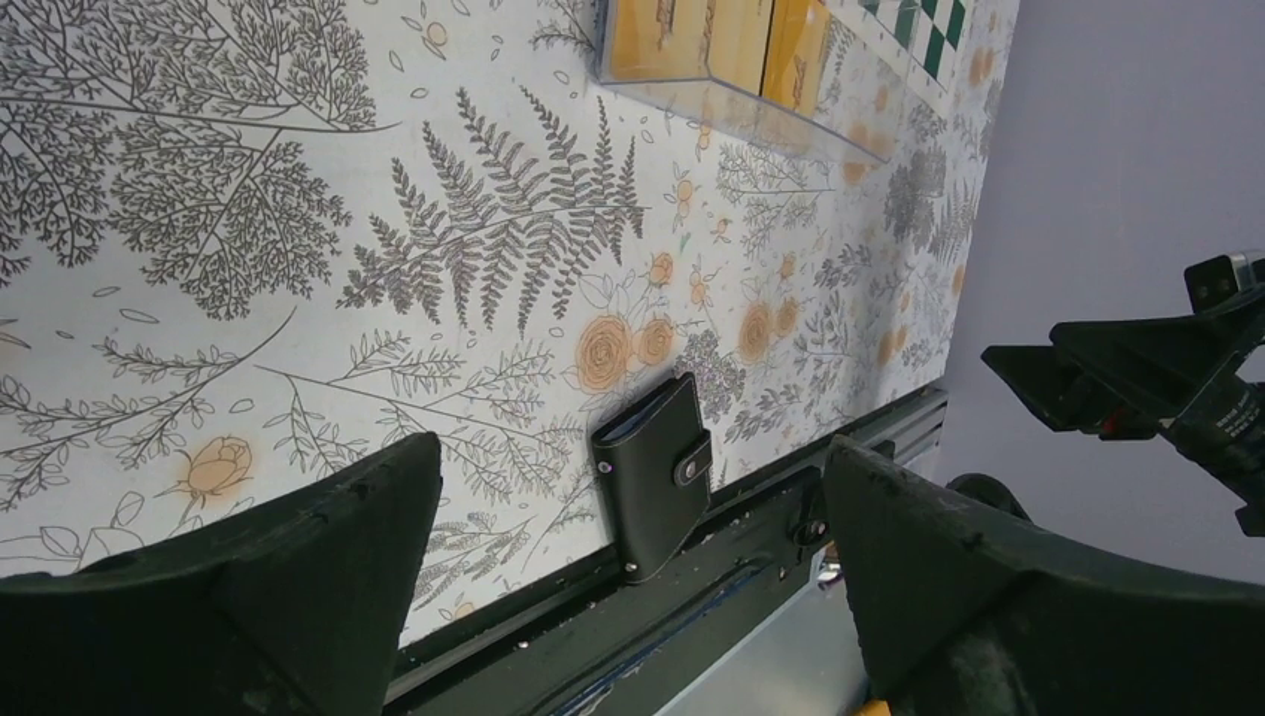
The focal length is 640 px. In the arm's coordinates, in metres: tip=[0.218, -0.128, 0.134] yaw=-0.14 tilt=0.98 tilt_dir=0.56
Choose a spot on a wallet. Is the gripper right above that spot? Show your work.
Wallet: pixel (652, 446)
Where the gripper would land: (366, 347)
Error right in the image ≈ 0.143 m
Error up in the image ≈ -0.083 m
Image right, in the arm's axes = (cos(yaw), sin(yaw)) = (cos(-0.14), sin(-0.14)) = (0.990, -0.140)
Image up, in the arm's axes = (-sin(yaw), cos(yaw)) = (0.140, 0.990)
Move = error right · image right + error up · image up = 0.143 · (0.990, -0.140) + (-0.083) · (0.140, 0.990) = (0.130, -0.102) m
New position = tip + move = (0.218, -0.128) + (0.130, -0.102) = (0.348, -0.230) m
Distance to move = √(0.130² + (-0.102)²) = 0.165 m
Lined up (within 0.02 m)? 0.165 ≥ 0.02, so no
